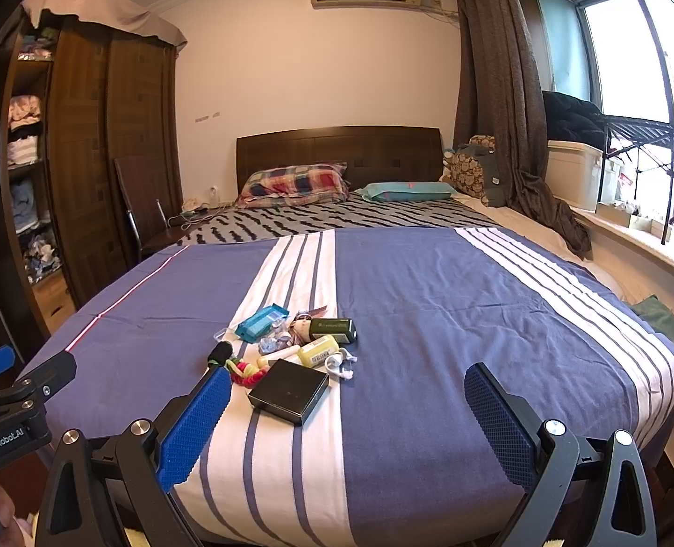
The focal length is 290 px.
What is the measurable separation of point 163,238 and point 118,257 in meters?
0.322

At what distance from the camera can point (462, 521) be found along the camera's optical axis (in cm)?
19.3

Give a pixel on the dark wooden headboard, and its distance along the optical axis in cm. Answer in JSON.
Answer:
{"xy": [341, 147], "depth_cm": 187.8}

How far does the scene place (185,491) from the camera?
0.725 feet

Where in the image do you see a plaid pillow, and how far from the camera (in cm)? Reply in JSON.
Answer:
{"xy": [297, 180], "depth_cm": 162.6}

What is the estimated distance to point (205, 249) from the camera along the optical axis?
0.973 m

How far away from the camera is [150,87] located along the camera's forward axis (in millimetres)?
1435

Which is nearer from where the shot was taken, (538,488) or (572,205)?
(538,488)

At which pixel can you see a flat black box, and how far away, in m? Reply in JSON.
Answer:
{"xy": [288, 391], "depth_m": 0.301}

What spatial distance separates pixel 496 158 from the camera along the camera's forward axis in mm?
1413

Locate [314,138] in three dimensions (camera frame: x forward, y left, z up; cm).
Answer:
(186.5, 16.3, 95.0)

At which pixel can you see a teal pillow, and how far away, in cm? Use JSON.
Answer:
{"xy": [406, 191], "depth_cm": 157.8}

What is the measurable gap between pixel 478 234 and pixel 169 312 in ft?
3.287

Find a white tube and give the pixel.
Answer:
(283, 353)

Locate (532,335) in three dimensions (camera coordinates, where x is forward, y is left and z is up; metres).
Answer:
(0.393, -0.325, -0.100)

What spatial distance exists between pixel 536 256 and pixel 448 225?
0.446 m

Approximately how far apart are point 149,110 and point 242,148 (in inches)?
32.18

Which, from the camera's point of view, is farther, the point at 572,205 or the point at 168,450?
the point at 572,205

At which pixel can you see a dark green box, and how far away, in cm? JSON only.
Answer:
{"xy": [334, 330], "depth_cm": 40.2}

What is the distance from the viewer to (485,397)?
0.084 meters

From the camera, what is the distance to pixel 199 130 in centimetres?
187.8

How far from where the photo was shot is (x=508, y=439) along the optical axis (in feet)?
0.214

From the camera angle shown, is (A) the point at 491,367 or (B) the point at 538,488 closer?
(B) the point at 538,488
